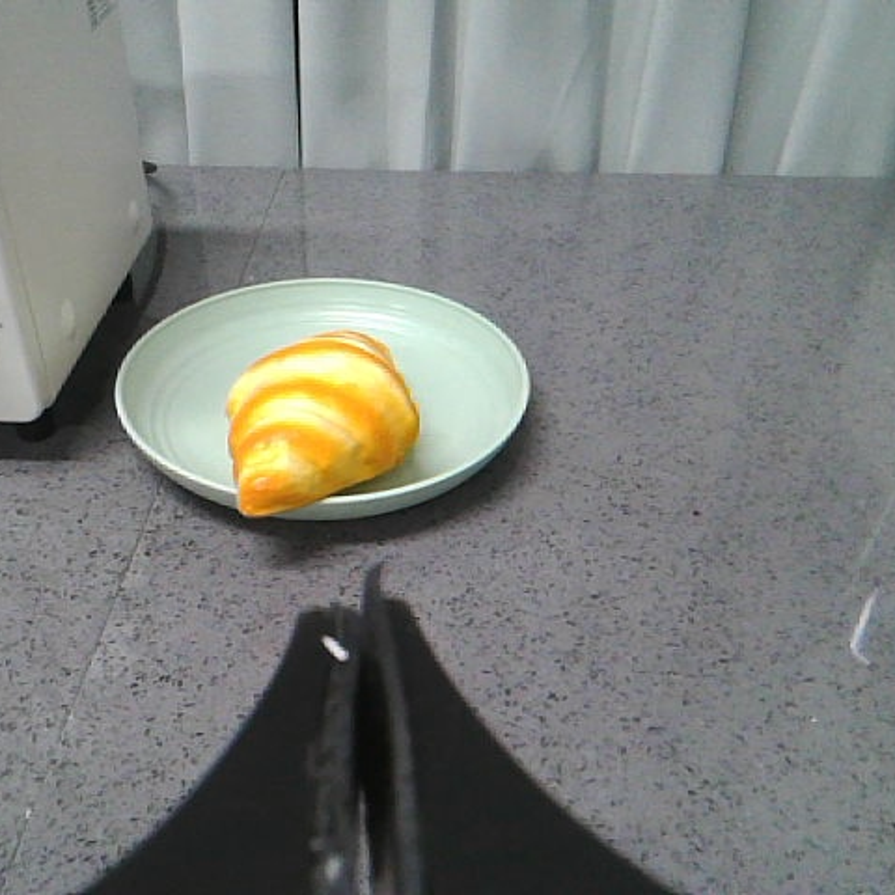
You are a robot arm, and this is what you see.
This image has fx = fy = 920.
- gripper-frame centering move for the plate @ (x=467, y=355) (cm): 6.1 to the right / 6.2 down
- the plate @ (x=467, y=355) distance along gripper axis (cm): 36.2
